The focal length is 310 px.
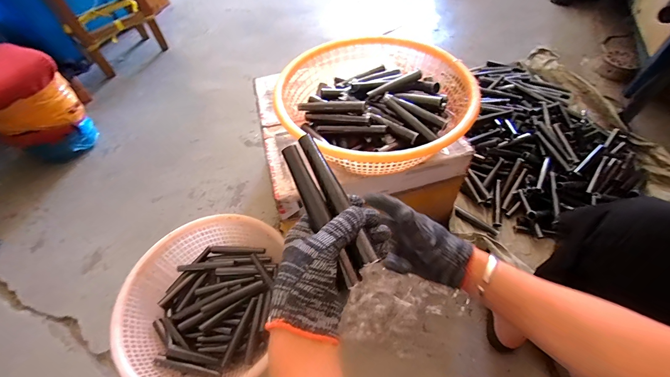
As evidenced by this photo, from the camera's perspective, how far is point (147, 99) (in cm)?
130.5

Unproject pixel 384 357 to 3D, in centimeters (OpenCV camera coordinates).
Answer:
(10.9, 37.5, 67.8)

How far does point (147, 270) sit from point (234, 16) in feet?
4.807

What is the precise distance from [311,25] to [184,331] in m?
1.602

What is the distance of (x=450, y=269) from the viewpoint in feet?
1.253

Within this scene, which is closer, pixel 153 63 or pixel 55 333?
pixel 55 333

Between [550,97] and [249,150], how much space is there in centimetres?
115.2

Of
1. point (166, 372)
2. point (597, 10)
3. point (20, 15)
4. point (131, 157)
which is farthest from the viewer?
point (597, 10)

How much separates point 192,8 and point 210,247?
1.611m

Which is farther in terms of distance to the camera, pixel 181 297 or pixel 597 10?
pixel 597 10

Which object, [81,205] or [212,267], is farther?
[81,205]

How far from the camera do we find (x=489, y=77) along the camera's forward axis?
3.981ft

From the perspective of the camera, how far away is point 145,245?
903mm

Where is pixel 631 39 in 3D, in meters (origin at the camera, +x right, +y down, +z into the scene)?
(1.254, -0.631, 1.293)

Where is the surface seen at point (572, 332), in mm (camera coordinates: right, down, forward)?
(244, 148, 314)

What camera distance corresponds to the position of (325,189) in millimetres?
314

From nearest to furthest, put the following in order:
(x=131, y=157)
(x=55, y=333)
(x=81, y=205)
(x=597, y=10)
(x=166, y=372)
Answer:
(x=166, y=372) → (x=55, y=333) → (x=81, y=205) → (x=131, y=157) → (x=597, y=10)

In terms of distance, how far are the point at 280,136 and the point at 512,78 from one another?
0.991 m

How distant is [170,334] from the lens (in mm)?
697

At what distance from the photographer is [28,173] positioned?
1062 mm

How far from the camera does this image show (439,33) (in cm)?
152.5

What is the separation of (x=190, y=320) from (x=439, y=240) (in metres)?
0.602

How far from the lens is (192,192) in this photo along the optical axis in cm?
99.4
